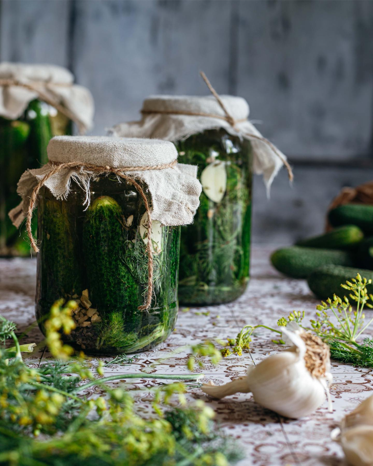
How much distance separates the camera from the jar of pickled cucumber at (113, 239) in centimetres? Round it. Tell me briefly.
Answer: The camera is 55cm from the jar of pickled cucumber at (113, 239).
Between the white garlic papery husk at (286, 378) and the spot at pixel (158, 299), which is nearer the lens? Tell me briefly.
Answer: It's the white garlic papery husk at (286, 378).
Tell me if the green cucumber at (109, 268) is beyond 20cm from the camera.
Answer: yes
Between the spot at pixel (210, 303) and the jar lid cloth cover at (118, 157), which is nearer the lens? Tell me briefly.
Answer: It looks like the jar lid cloth cover at (118, 157) is nearer.
The spot at pixel (223, 101) is how far from the camera in centimetres? Round it. Tell me briefly.
Answer: Maybe 69cm.
